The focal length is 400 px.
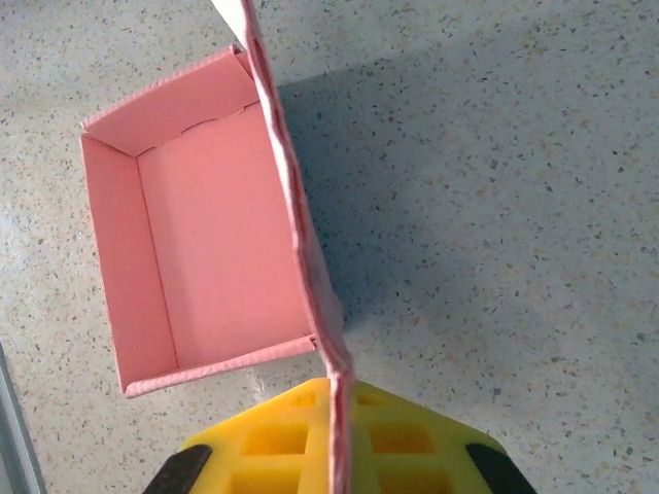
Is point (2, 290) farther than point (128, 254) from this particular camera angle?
Yes

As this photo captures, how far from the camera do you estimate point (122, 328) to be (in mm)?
208

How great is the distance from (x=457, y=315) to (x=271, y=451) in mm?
149

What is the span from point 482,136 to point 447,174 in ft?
0.084

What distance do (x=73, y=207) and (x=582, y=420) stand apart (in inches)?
12.80

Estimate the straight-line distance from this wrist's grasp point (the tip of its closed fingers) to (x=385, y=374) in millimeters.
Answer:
124

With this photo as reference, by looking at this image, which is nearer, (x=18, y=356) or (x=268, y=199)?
(x=268, y=199)

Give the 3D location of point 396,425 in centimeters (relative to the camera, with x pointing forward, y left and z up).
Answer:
(7.1, -1.2, -3.1)

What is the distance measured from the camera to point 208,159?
24.2cm

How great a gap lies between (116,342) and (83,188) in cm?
12.8

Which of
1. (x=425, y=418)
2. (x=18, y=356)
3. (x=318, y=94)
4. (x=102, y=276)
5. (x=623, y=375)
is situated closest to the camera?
(x=425, y=418)

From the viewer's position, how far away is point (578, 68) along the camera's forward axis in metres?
0.193

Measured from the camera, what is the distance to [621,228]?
0.605 feet

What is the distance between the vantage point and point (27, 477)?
269 millimetres

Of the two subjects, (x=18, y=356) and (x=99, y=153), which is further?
(x=18, y=356)

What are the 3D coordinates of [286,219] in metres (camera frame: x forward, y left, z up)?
(0.226, 0.025, 0.018)

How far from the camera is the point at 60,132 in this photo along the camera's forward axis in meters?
0.282

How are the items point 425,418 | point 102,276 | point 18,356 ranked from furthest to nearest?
point 18,356, point 102,276, point 425,418

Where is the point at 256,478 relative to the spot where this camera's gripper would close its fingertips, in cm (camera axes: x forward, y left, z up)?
(-3.4, 1.2, 0.1)

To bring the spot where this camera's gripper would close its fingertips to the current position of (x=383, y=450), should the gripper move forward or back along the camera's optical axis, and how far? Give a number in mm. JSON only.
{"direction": "back", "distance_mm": 20}

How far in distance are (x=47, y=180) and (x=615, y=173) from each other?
34.7cm

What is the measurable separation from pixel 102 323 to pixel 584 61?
1.028ft

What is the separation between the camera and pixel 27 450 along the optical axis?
269mm

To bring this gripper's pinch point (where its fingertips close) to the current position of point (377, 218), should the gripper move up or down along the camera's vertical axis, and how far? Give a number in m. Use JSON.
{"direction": "up", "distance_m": 0.052}

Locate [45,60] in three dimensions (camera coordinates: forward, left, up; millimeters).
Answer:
(289, 207, 139)

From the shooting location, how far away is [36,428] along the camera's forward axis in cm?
27.1

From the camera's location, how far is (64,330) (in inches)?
10.64
